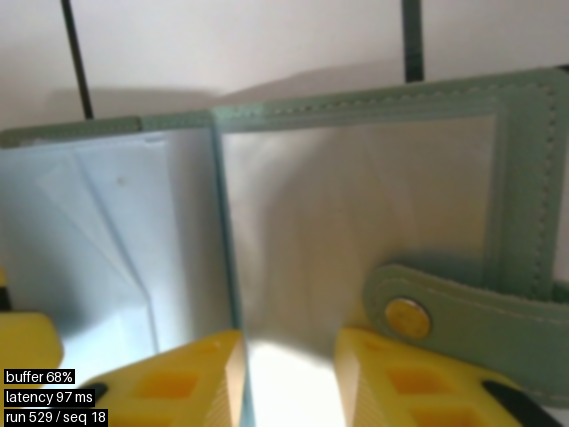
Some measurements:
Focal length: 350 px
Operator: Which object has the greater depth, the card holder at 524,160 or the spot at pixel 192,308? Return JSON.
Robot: {"result": "spot at pixel 192,308"}
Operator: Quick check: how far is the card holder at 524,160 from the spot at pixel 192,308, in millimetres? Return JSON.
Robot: {"result_mm": 83}
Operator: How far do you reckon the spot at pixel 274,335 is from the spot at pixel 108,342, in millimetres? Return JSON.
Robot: {"result_mm": 52}
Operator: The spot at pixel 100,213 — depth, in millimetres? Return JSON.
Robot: {"result_mm": 96}
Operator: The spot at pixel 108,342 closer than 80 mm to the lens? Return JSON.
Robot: {"result": false}
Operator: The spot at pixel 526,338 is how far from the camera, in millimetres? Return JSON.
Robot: {"result_mm": 60}
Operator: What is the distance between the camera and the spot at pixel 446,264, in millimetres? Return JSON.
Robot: {"result_mm": 72}
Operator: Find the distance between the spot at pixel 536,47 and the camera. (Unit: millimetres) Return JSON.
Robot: {"result_mm": 66}
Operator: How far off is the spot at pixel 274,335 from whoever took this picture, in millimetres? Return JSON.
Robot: {"result_mm": 94}
